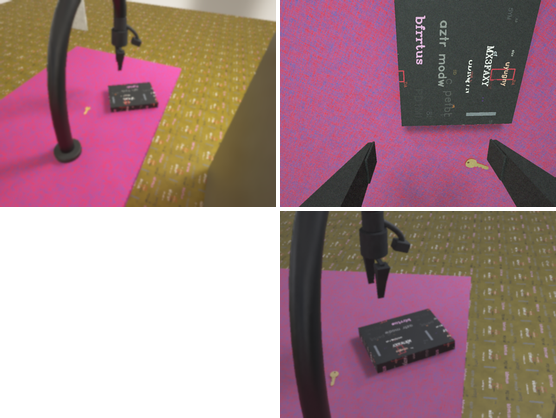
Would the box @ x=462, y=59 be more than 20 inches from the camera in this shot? Nope
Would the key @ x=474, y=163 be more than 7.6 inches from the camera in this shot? Yep
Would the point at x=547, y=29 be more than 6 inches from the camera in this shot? Yep
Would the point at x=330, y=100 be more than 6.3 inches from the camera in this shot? Yep
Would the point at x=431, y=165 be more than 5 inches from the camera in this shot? Yep
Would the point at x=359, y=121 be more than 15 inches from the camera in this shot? Nope
